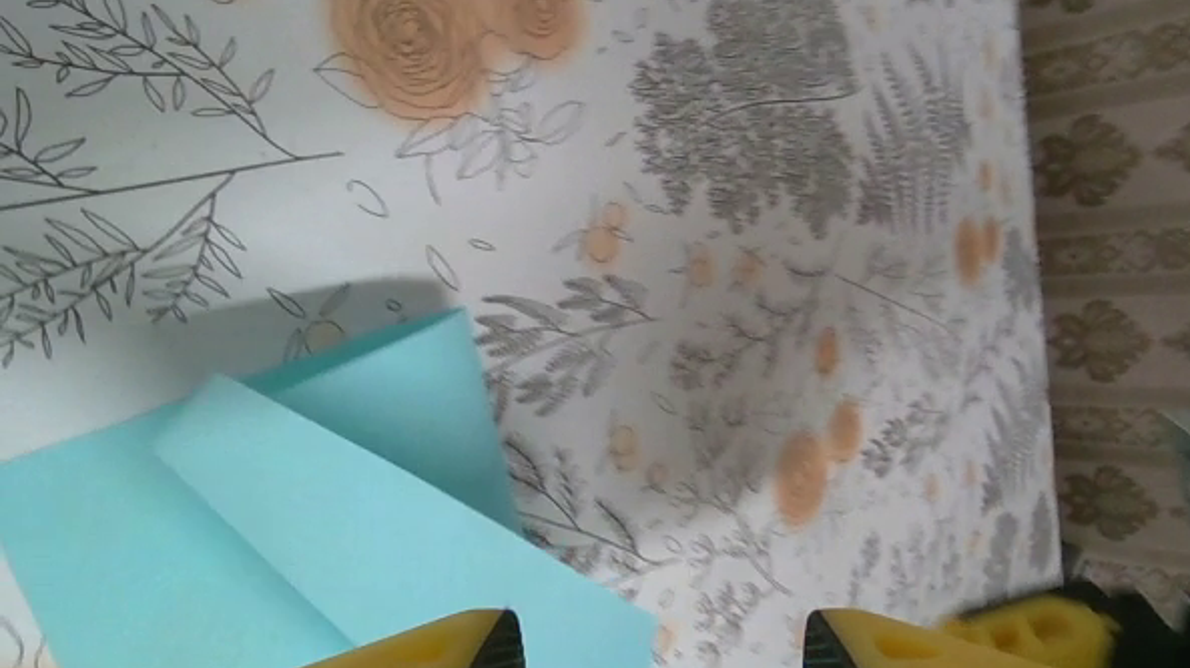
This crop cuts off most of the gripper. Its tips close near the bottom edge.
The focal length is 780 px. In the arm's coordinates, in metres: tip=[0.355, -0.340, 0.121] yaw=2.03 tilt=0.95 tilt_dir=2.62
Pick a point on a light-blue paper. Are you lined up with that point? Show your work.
Light-blue paper: pixel (185, 562)
Going straight down, the gripper lands at: (279, 532)
Offset right in the image: about -0.018 m
Offset up in the image: about -0.002 m
Image right, in the arm's axes = (cos(yaw), sin(yaw)) = (cos(2.03), sin(2.03)) = (-0.443, 0.896)
Image up, in the arm's axes = (-sin(yaw), cos(yaw)) = (-0.896, -0.443)
Move = offset right * image right + offset up * image up = -0.018 * (-0.443, 0.896) + (-0.002) * (-0.896, -0.443) = (0.010, -0.015) m
Goal = tip + move = (0.355, -0.340) + (0.010, -0.015) = (0.365, -0.355) m
Length of the move = sqrt(0.010^2 + (-0.015)^2) = 0.018 m
Lined up (within 0.02 m)? 0.018 < 0.02, so yes
